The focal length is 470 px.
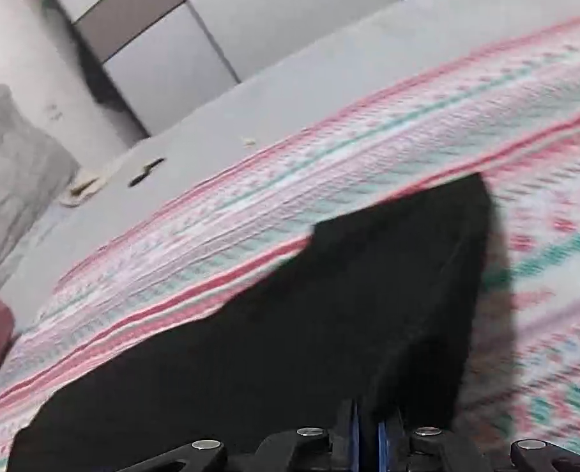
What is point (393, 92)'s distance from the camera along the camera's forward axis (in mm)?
560

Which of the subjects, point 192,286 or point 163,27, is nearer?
point 192,286

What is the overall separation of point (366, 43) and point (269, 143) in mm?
390

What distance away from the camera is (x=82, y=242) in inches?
38.53

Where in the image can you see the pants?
(355,313)

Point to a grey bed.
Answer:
(303, 64)

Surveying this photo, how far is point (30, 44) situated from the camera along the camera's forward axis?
6.416 feet

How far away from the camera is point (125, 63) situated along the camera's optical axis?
7.179 feet

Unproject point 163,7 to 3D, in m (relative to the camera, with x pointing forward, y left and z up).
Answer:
(2.008, 0.631, 1.078)

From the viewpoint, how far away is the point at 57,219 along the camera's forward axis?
5.042 ft

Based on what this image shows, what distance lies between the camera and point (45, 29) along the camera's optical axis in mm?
2066

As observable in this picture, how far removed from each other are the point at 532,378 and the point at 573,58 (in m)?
0.360

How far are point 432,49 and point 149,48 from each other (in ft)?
6.106

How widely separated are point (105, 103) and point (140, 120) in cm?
24.5

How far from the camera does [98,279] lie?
2.219ft

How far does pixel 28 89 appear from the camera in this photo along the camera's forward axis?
1871 mm

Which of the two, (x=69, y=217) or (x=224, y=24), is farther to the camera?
(x=224, y=24)

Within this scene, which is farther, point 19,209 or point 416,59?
point 19,209

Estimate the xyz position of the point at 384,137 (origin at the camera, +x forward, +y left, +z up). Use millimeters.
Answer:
(462, -93, 100)
